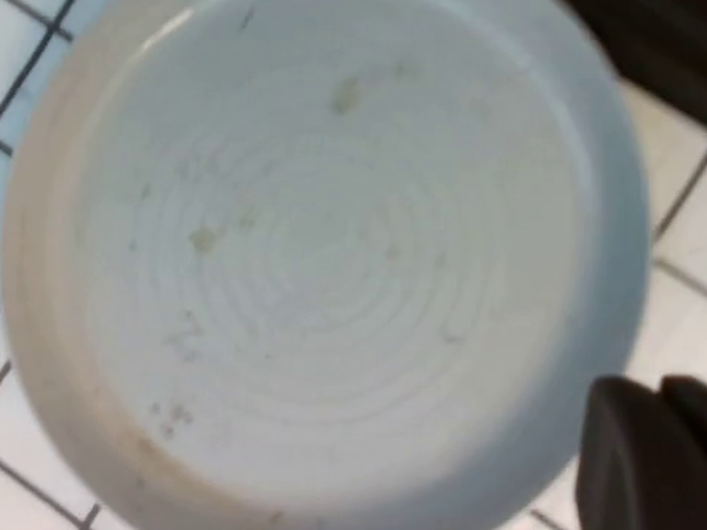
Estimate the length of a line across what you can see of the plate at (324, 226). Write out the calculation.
Physical size ≈ 20.6 cm
Edges: (3, 224), (646, 224)
Size in the image = 646 − 3 = 643 px
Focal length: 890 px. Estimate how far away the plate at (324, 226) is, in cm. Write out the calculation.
Distance from the camera = focal length × physical size ÷ size in the image = 890 × 20.6 ÷ 643 = 28.5 cm
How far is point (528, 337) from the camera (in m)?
0.293
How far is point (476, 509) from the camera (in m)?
0.275
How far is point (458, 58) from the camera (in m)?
0.299
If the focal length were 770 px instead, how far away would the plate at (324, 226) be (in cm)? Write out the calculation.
Distance from the camera = focal length × physical size ÷ size in the image = 770 × 20.6 ÷ 643 = 24.7 cm
